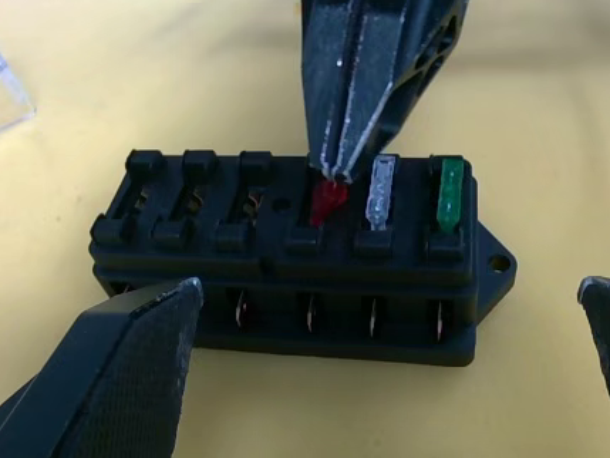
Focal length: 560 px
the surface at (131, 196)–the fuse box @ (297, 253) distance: 0.052 metres.
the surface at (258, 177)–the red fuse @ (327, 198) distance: 0.021 metres.
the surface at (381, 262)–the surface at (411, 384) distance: 0.031 metres.
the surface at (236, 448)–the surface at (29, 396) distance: 0.069 metres.
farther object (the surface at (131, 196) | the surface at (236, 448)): The surface at (131, 196).
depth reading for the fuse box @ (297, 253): 0.126 metres.
